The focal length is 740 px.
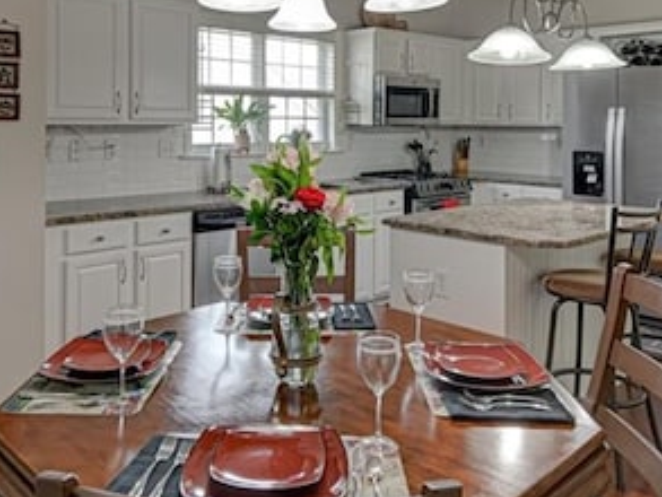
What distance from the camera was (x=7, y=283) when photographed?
3.16 meters

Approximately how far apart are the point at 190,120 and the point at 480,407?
3374 millimetres

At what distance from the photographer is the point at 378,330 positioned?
2069mm

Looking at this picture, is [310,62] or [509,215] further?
[310,62]

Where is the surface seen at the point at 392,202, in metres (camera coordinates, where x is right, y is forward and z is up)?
(0.46, 5.66, 0.37)

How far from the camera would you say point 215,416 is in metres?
1.48

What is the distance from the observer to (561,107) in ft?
20.2

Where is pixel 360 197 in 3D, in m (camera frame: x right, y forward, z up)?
(0.21, 5.41, 0.38)

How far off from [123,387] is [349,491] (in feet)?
2.03

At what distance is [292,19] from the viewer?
2.34m

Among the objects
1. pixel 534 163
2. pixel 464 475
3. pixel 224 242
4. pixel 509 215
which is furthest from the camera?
pixel 534 163

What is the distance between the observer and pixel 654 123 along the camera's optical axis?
5.08 metres

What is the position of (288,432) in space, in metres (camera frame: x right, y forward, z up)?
(-0.08, 1.33, -0.32)

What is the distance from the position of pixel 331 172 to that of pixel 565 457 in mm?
4719

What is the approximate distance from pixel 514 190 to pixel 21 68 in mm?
4387

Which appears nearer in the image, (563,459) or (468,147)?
(563,459)

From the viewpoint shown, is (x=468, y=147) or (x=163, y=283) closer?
(x=163, y=283)

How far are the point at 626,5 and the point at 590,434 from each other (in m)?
5.33

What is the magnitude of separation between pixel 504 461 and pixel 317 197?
0.61 m

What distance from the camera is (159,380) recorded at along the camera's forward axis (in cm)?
165

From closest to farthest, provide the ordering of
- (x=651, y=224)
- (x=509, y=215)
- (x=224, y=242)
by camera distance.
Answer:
(x=651, y=224)
(x=509, y=215)
(x=224, y=242)

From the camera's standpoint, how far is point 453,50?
254 inches

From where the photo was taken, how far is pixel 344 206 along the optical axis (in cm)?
163
